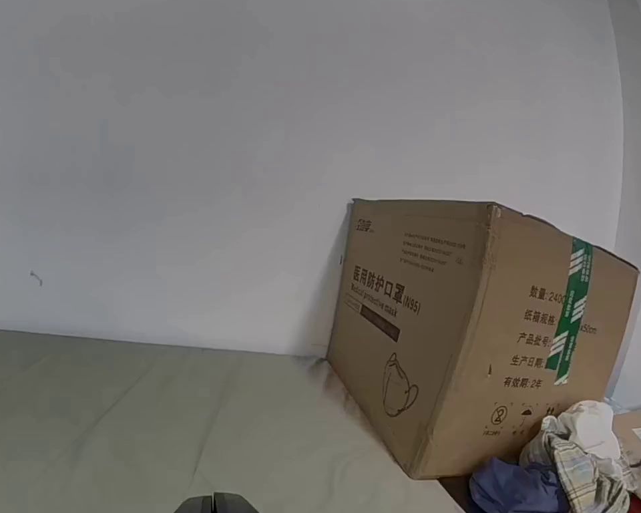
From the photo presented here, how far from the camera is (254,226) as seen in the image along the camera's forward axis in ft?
3.588

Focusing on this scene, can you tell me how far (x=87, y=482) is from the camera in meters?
0.403

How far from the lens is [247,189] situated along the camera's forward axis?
107.5 centimetres

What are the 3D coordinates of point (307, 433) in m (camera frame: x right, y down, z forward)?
(-0.015, 0.348, 0.700)

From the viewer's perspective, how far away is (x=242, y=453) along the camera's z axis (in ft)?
1.918

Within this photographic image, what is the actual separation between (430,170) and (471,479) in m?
0.921

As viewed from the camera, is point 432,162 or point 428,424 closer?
point 428,424

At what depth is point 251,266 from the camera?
3.624 feet

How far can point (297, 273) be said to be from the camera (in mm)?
1149

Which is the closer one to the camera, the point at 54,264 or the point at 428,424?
the point at 428,424

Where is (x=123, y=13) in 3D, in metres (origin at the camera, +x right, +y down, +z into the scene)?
(-0.512, -0.764, 0.900)

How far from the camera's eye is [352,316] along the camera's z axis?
3.452 feet

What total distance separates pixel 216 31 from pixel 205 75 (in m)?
0.152

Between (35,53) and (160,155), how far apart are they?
536mm

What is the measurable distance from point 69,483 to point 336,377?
0.769 meters

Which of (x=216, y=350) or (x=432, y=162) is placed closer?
(x=216, y=350)

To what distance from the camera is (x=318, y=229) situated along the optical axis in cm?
115.2

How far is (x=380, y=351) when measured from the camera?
863 millimetres

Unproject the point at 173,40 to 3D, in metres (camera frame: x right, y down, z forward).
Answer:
(-0.375, -0.651, 0.957)

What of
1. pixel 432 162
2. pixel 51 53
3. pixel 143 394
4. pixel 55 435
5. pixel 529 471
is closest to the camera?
pixel 55 435

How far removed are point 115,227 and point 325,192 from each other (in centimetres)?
61.9

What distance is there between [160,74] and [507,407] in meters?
1.169

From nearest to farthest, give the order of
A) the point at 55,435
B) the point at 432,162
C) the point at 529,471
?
the point at 55,435 < the point at 529,471 < the point at 432,162
